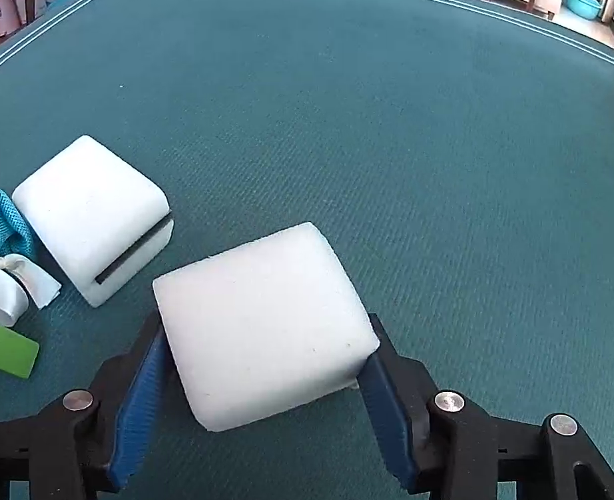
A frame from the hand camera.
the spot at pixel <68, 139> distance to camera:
19.2 cm
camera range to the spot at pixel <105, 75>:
23.0 cm
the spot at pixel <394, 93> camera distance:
21.5 cm
